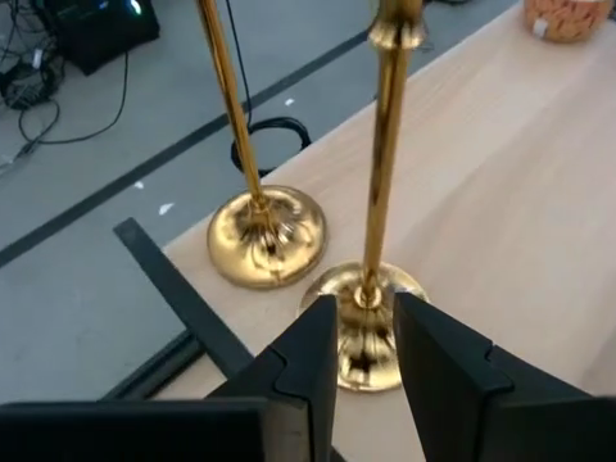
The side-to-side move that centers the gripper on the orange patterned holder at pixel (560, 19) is 17 centimetres to the right.
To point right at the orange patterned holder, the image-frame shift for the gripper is up.
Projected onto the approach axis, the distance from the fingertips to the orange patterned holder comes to 25 centimetres.
